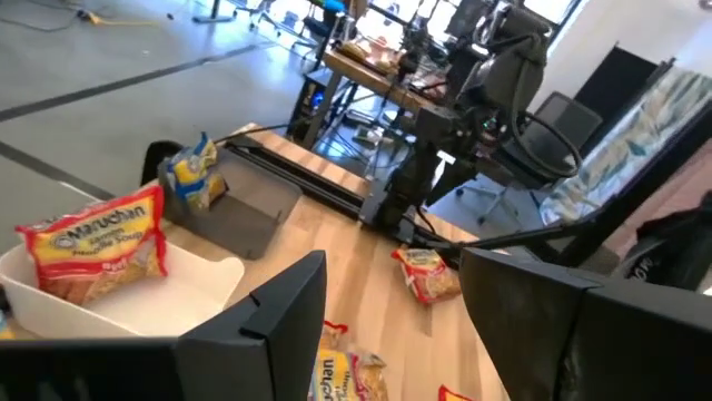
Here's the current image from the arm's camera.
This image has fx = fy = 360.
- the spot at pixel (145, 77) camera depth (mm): 2527
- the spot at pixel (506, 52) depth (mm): 415
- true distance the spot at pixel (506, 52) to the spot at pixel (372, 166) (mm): 2156
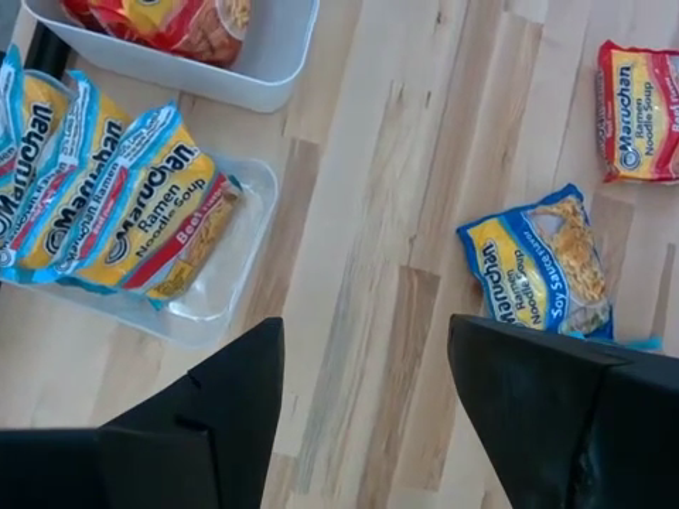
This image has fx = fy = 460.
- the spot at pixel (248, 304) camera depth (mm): 389
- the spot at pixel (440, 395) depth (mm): 410
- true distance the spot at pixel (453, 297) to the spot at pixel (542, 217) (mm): 105
